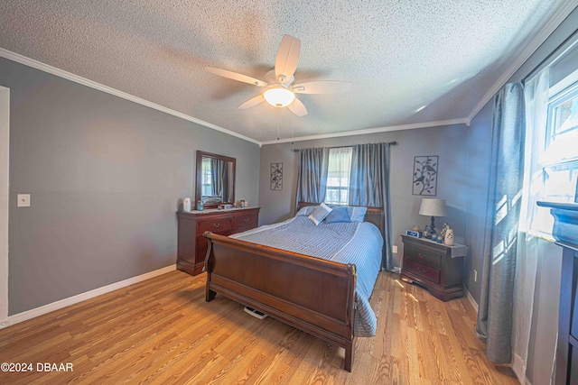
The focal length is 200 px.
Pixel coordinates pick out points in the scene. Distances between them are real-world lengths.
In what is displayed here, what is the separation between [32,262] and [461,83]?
4.61 m

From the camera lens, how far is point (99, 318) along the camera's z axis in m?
1.97

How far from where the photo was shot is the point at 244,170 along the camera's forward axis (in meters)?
4.48

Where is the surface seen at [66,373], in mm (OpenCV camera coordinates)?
(-1553, 1266, 1401)

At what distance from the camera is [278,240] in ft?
7.80

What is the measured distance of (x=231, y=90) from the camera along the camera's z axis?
2330 mm

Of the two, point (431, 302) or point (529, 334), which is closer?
point (529, 334)

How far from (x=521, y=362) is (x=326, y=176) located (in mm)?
3099

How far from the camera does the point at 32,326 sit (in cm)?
183

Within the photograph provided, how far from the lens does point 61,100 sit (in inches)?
82.0

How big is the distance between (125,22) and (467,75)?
9.44ft

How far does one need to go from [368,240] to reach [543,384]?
1.58m

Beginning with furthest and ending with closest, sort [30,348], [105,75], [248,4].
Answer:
1. [105,75]
2. [30,348]
3. [248,4]

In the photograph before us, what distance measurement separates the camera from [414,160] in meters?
3.27

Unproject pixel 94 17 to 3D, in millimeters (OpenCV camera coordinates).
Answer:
(-1345, -1211, 1389)

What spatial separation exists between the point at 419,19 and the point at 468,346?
8.46 ft

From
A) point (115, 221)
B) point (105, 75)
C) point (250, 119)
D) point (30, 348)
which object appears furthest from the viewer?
point (250, 119)

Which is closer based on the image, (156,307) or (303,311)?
(303,311)

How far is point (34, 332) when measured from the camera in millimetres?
1769

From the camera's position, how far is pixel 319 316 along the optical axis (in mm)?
1634

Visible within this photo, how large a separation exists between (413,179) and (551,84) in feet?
6.76

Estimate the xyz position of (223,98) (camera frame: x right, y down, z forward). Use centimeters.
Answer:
(-84, -120, 256)

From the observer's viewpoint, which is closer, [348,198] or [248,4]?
[248,4]
